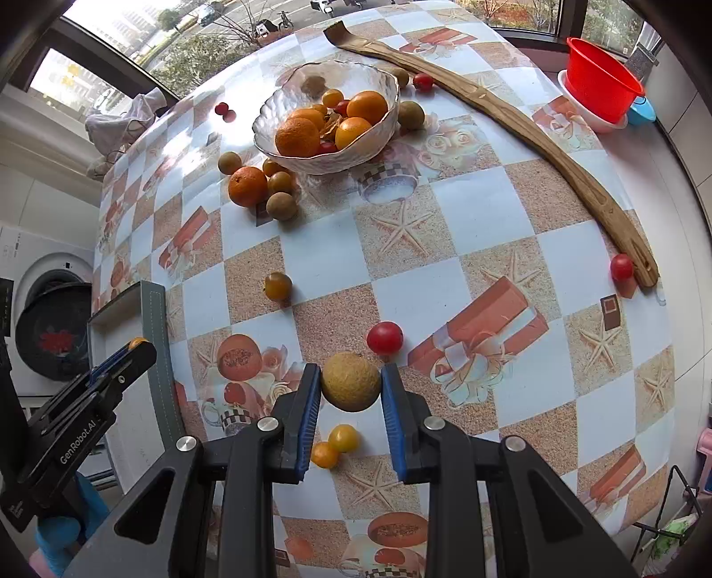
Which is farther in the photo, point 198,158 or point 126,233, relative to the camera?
point 126,233

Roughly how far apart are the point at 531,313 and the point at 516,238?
0.183ft

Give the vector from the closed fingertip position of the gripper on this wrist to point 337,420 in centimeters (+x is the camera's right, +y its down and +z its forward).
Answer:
(-1.0, 5.1, 6.4)

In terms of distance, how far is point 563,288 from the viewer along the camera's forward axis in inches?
6.09

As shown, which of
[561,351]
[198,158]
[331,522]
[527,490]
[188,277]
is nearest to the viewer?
[527,490]

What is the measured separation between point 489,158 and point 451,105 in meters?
0.071

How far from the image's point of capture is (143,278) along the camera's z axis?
287 mm

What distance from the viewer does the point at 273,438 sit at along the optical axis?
0.069 m

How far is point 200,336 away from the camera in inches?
9.52

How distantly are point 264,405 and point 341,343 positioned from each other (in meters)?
0.088

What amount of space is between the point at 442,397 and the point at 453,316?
0.187ft

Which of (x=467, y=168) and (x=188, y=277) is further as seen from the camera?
(x=188, y=277)

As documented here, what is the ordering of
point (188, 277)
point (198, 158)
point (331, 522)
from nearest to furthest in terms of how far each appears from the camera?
point (331, 522) < point (188, 277) < point (198, 158)

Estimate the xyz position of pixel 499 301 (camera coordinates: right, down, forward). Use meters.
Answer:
(0.104, -0.002, 0.169)

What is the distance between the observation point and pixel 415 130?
0.202 meters

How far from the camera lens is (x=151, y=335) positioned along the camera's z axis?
9.20 inches

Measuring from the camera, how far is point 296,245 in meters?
0.220

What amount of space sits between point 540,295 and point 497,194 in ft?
0.271

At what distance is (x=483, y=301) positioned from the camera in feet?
0.567

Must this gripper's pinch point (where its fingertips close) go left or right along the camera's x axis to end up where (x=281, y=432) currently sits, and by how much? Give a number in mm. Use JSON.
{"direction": "left", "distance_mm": 21}

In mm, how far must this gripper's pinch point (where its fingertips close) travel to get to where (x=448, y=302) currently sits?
93

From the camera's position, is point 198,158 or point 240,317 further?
point 198,158

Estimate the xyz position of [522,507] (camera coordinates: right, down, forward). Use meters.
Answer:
(0.038, 0.045, 0.038)

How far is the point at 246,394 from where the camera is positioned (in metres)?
0.219

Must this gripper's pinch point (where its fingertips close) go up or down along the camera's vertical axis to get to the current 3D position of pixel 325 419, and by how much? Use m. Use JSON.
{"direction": "down", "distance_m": 0.052}

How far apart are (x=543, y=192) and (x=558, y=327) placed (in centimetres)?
10.6

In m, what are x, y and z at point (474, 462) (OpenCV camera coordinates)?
(0.031, 0.040, 0.055)
